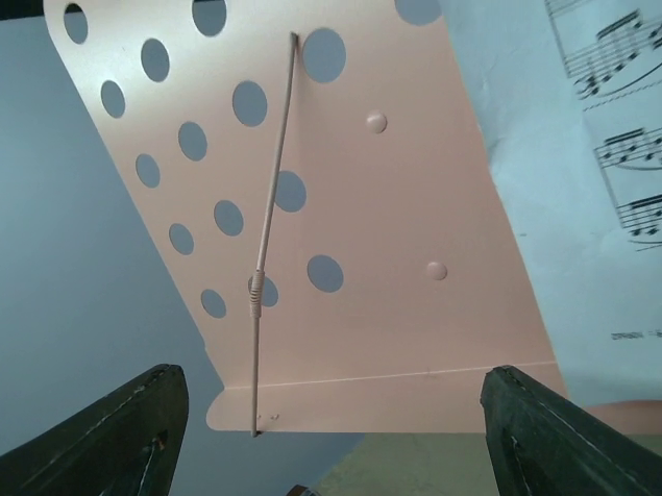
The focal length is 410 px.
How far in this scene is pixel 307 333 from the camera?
0.716 feet

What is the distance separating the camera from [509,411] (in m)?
0.084

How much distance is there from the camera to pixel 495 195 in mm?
148

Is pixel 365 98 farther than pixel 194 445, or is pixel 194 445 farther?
pixel 194 445

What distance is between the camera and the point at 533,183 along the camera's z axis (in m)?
0.122

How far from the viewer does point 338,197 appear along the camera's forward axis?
17.9 cm

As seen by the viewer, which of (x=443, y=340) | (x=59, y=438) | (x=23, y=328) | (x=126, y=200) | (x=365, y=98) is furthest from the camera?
(x=126, y=200)

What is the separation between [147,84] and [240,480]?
75.7 cm

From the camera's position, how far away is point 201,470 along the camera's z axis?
2.368 feet

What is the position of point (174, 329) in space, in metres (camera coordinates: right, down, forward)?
(-0.274, 0.143, 0.713)

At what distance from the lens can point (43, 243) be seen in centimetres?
62.0

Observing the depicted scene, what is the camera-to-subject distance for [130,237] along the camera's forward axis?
0.689 meters

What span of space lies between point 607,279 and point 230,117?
0.535ft

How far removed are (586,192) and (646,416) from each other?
0.236 ft

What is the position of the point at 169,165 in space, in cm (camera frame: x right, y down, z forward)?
(-8.8, -4.5, 22.2)

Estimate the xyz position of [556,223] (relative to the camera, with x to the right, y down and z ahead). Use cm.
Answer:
(6.7, -0.7, 12.0)

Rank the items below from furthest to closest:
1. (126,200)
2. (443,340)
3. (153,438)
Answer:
1. (126,200)
2. (443,340)
3. (153,438)

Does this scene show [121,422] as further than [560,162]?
No

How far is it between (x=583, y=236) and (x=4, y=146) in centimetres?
76.1

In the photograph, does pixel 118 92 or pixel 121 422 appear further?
pixel 118 92

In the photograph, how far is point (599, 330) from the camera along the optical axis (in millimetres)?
119

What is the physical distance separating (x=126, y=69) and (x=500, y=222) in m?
0.199

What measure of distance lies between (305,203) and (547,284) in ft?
0.347
